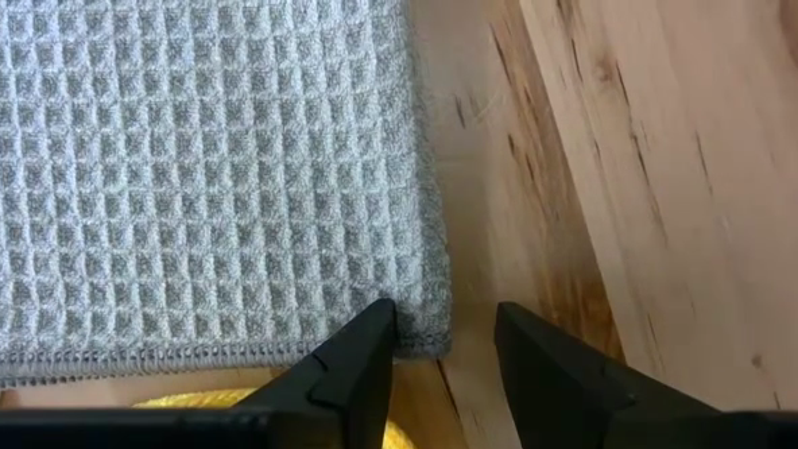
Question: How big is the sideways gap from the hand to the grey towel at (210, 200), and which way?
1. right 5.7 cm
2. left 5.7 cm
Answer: 2

